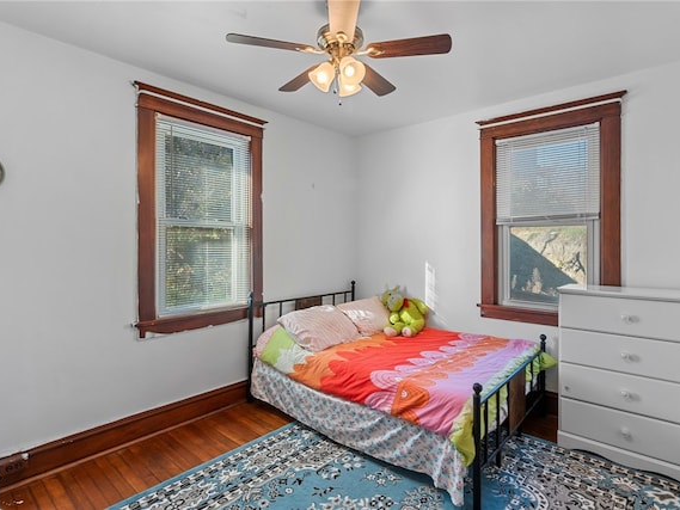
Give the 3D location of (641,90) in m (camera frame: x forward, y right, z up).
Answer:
(2.56, 2.11, 1.15)

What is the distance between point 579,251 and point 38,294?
3.70 m

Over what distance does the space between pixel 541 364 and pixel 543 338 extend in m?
0.21

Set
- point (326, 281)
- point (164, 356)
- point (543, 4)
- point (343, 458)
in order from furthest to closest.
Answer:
point (326, 281)
point (164, 356)
point (343, 458)
point (543, 4)

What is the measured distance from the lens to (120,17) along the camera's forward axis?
6.76 feet

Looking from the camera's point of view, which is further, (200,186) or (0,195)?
(200,186)

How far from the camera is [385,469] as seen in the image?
2216mm

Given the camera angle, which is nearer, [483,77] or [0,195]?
[0,195]

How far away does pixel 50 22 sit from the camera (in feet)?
7.00

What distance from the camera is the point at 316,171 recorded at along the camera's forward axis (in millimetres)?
3843

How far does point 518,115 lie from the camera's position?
10.1 ft

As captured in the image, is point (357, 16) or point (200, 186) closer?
point (357, 16)

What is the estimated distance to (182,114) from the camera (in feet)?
9.32

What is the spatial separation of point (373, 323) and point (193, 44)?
2.50 metres

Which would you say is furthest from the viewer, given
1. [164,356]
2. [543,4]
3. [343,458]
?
[164,356]

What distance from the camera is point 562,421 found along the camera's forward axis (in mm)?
2456

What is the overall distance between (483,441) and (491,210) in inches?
77.1

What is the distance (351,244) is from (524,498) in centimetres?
281

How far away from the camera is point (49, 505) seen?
2.00 m

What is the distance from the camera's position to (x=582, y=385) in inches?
93.9

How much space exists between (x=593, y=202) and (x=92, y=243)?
11.6 ft

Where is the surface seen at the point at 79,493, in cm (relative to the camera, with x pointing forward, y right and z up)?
(209, -141, -130)

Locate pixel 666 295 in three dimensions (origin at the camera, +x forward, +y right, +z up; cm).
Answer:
(215, 192, -24)
